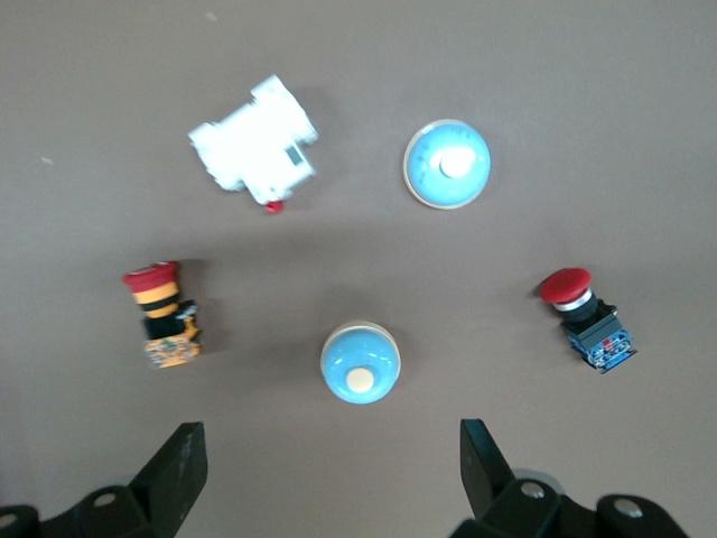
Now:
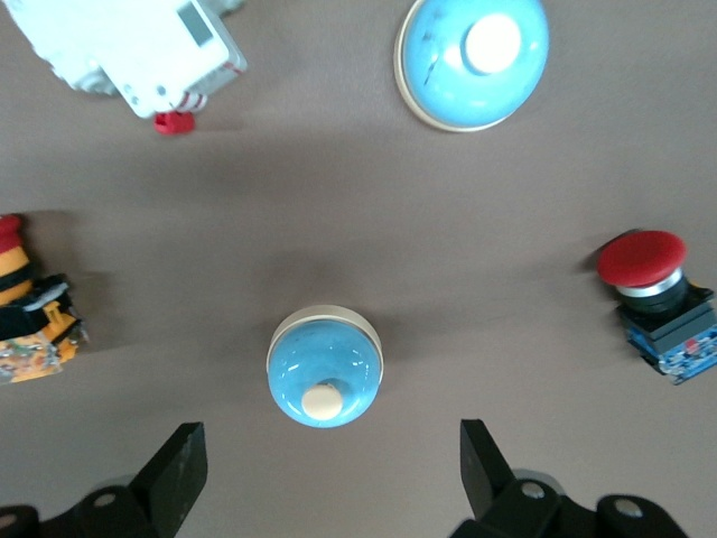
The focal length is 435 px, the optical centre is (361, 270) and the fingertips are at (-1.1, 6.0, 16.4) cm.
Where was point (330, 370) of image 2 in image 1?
[365, 360]
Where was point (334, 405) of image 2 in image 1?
[368, 381]
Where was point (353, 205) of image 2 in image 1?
[379, 255]
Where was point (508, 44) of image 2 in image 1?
[465, 161]
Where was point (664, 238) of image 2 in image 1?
[579, 271]
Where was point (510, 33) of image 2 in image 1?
[466, 155]
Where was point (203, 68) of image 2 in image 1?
[296, 177]
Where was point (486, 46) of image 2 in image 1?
[454, 163]
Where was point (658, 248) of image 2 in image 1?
[575, 277]
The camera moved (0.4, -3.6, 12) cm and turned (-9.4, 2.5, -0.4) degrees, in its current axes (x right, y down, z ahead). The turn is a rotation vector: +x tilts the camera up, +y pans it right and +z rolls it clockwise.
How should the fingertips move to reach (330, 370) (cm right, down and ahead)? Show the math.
Same point in image 1: (365, 360)
Lens distortion: small
Corrected for the turn = (365, 360) rotated by (9.4, -2.5, 0.4) degrees = (346, 287)
Parallax in y = 287 - 370 = -83 px
Pixels from centre = 287 - 270 = 17 px
Depth = (focal length * move down - pixels from centre * move ahead) / parallax = (435 * (-3.6) - 17 * 12) / (-83) = (-1566 - 204) / (-83) = -1770 / (-83) = 21.3 cm
Right of the camera = (x - centre x) * depth / focal length = (330 - 361) * 21.3 / 435 = -1.5 cm
Down from the camera = (y - centre y) * depth / focal length = (370 - 270) * 21.3 / 435 = 4.9 cm
From the fingertips = (right, down, depth) - fingertips = (-1.5, 4.9, 21.3) - (-1.1, 6.0, 16.4) = (-0.4, -1.1, 4.9) cm
If I closed now, would that point be between the fingertips? no
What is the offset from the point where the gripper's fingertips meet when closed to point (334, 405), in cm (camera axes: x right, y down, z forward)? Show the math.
Same point in image 1: (368, 381)
Lens distortion: small
Corrected for the turn = (368, 381) rotated by (9.4, -2.5, 0.4) degrees = (349, 307)
Parallax in y = 307 - 405 = -98 px
Pixels from centre = 307 - 270 = 37 px
Depth = (focal length * move down - pixels from centre * move ahead) / parallax = (435 * (-3.6) - 37 * 12) / (-98) = (-1566 - 444) / (-98) = -2010 / (-98) = 20.5 cm
Right of the camera = (x - centre x) * depth / focal length = (334 - 361) * 20.5 / 435 = -1.3 cm
Down from the camera = (y - centre y) * depth / focal length = (405 - 270) * 20.5 / 435 = 6.4 cm
From the fingertips = (right, down, depth) - fingertips = (-1.3, 6.4, 20.5) - (-1.1, 6.0, 16.4) = (-0.2, 0.4, 4.1) cm
If I closed now, would that point be between the fingertips? no
